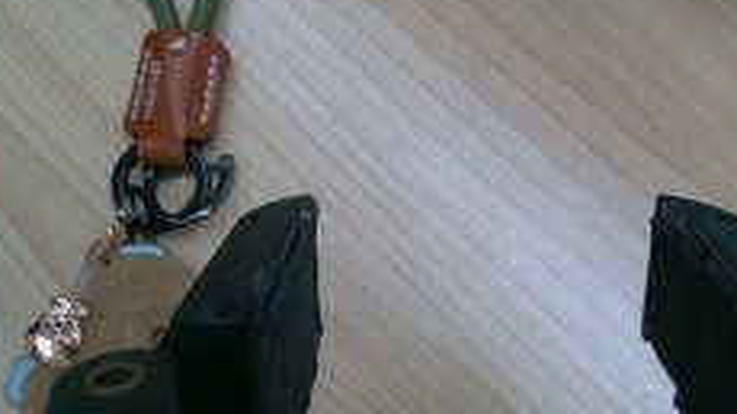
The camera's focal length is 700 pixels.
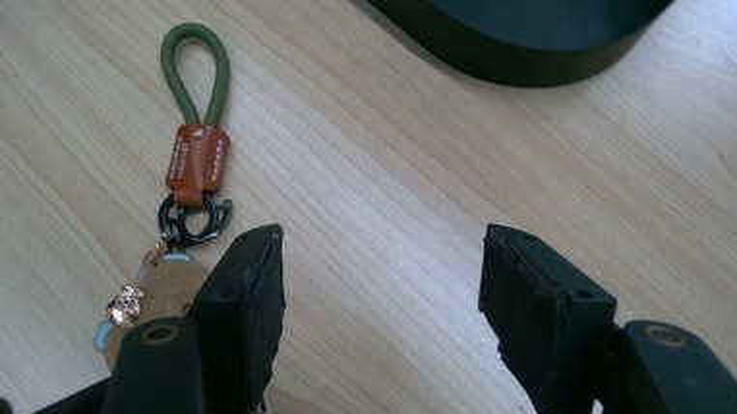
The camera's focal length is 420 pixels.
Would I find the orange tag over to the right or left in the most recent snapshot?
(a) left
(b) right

(a)

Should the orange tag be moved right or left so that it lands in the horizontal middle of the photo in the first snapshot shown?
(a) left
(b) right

(b)

